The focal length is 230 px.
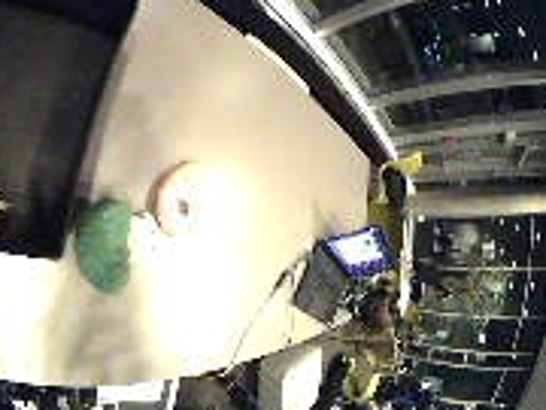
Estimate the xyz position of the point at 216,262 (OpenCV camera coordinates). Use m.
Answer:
(-0.131, 0.137, 0.522)

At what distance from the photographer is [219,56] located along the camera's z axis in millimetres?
522

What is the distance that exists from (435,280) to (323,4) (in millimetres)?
2734

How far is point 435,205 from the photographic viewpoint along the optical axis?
4133 mm

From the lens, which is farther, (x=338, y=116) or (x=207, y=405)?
(x=338, y=116)

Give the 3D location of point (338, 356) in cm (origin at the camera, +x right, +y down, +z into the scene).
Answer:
(82.5, 185.5, 246.0)

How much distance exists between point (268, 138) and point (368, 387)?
11.253 feet

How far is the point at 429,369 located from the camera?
13.144 feet

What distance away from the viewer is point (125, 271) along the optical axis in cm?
29.9

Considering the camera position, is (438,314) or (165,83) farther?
(438,314)

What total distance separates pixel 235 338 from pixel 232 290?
0.144m

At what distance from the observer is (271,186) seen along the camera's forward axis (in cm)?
66.6

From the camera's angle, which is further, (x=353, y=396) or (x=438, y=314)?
(x=438, y=314)

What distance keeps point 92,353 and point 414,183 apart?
564.5 centimetres

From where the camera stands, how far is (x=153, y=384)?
2.841ft

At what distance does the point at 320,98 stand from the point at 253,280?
2321 millimetres

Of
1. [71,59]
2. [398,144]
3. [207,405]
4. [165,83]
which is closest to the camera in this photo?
[71,59]

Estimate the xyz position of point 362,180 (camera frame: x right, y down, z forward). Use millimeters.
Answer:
(491, -130, 1212)

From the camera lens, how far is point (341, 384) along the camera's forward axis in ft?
7.132

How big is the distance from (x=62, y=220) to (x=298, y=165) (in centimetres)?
67.2

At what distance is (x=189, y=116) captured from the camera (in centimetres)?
46.7

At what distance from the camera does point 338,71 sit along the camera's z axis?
6.138 feet

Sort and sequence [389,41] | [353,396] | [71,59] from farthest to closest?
1. [353,396]
2. [389,41]
3. [71,59]
